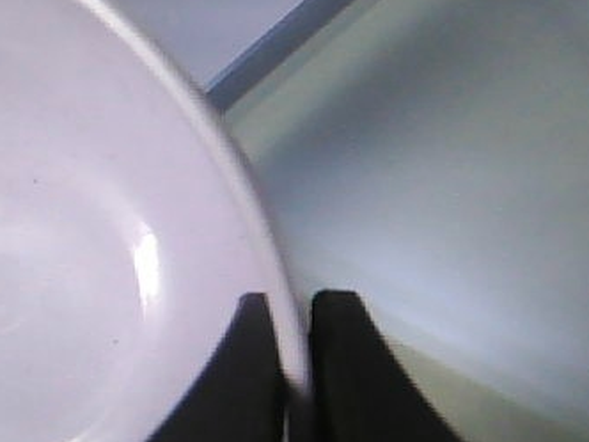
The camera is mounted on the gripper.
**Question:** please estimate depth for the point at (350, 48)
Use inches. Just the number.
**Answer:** 47.5

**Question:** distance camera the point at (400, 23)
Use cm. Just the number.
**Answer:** 119.8

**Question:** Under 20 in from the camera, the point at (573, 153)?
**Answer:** Nope

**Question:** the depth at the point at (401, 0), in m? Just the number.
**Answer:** 1.204

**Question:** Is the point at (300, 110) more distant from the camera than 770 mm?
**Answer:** Yep

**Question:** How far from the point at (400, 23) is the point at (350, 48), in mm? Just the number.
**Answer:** 77

